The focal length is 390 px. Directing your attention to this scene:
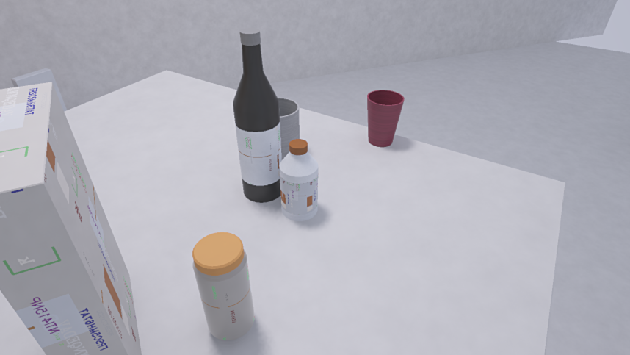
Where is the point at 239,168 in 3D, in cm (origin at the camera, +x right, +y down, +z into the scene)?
(-15.8, -1.9, 82.3)

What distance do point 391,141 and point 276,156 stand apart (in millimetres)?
321

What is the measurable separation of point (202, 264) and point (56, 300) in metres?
0.14

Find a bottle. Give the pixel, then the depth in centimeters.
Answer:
[257,124], 63.9 centimeters

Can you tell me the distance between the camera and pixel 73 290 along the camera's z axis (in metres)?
0.34

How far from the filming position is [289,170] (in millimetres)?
641

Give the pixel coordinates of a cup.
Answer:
(383, 116)

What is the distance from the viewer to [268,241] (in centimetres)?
65.6

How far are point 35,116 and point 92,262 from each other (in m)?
0.14

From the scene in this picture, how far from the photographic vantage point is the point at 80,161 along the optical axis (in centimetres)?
45.1

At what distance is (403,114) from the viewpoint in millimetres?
2795

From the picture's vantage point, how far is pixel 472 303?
1.840ft

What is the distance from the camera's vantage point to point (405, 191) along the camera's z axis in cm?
76.6

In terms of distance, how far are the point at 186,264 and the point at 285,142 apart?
12.53 inches

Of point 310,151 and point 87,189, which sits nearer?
point 87,189

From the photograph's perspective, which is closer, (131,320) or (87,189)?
(87,189)

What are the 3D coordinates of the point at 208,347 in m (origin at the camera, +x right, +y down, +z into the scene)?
(-0.136, 0.215, 0.505)

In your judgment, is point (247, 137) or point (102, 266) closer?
point (102, 266)

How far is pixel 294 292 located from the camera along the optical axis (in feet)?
1.88

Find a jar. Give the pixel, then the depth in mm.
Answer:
(224, 284), 444 mm
